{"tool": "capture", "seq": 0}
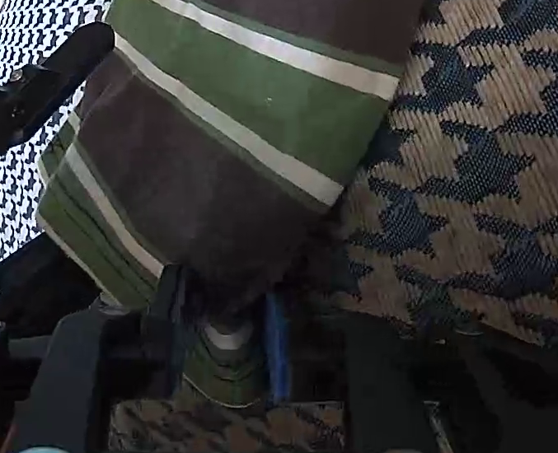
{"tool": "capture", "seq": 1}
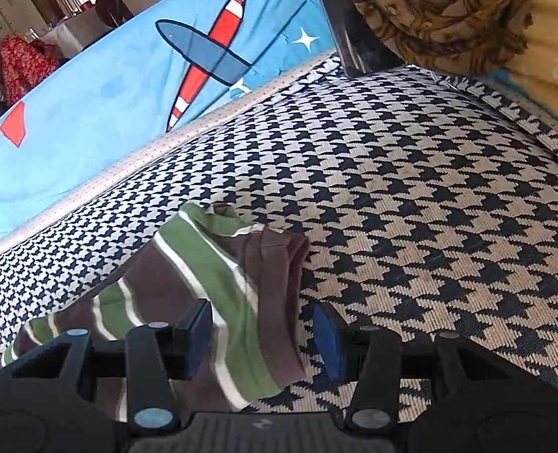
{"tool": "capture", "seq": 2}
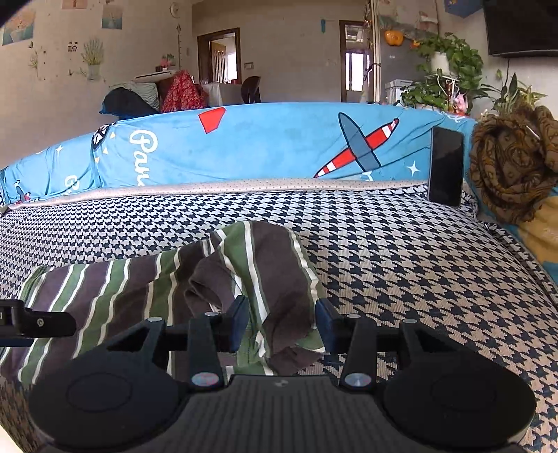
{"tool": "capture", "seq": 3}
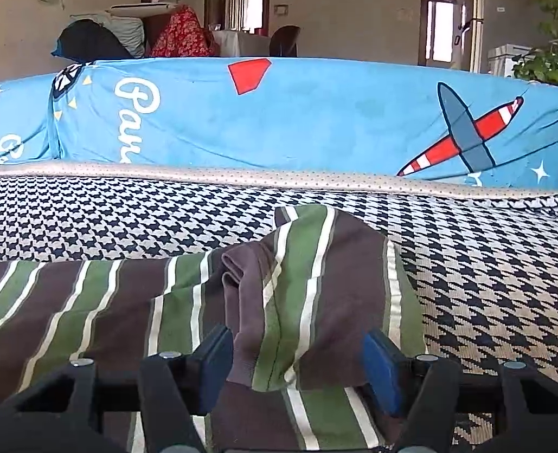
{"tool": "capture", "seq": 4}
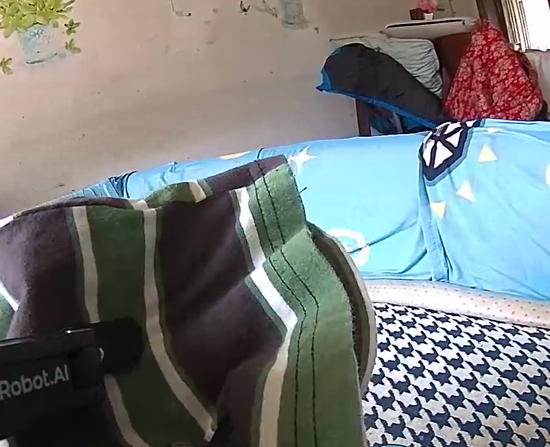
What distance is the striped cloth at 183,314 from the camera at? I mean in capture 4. 16.7cm
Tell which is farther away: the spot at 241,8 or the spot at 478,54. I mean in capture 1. the spot at 241,8
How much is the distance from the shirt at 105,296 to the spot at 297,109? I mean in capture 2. 45.9cm
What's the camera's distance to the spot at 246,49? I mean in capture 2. 354.3cm
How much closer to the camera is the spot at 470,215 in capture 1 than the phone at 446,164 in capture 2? 23.0cm
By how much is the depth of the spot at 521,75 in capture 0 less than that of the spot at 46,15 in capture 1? 310.7cm
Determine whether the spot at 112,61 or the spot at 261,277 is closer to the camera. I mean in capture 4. the spot at 261,277
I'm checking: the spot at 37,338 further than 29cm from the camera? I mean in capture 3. no
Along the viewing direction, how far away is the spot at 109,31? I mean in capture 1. 208.8cm
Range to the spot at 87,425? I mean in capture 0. 6.6cm
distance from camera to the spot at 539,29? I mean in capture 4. 388.8cm
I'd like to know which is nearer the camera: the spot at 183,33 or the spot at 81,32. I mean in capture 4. the spot at 81,32
